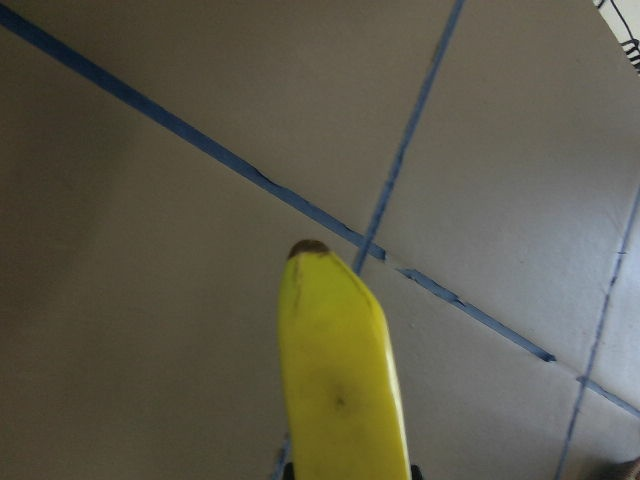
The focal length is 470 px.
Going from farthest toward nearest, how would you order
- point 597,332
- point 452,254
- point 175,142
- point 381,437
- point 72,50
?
point 597,332
point 452,254
point 175,142
point 72,50
point 381,437

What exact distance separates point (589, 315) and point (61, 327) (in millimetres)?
623

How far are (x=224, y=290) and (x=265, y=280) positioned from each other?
3.2 centimetres

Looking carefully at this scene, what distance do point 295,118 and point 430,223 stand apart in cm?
16.9

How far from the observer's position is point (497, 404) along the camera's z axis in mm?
521

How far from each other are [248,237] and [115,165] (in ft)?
0.33

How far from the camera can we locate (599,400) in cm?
66.0

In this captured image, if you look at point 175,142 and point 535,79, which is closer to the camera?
point 175,142

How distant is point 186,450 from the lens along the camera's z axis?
12.62 inches

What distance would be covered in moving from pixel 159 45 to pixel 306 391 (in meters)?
0.25

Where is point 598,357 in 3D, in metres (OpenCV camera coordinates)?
(0.388, 0.160, 0.647)

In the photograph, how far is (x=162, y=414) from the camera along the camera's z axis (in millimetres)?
309

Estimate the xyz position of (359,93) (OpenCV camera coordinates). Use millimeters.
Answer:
(32, -121, 379)

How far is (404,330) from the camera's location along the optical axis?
430mm

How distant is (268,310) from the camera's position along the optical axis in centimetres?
34.7

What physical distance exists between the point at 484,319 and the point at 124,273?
367 mm

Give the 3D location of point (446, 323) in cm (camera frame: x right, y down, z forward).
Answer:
(12.5, 8.0, 46.2)

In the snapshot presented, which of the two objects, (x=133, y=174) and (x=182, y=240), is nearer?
(x=133, y=174)

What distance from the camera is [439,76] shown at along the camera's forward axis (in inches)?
16.88

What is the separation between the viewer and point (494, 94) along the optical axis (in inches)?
18.71

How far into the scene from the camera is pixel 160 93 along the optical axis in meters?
0.29

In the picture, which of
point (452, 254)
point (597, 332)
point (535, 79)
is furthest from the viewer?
point (597, 332)
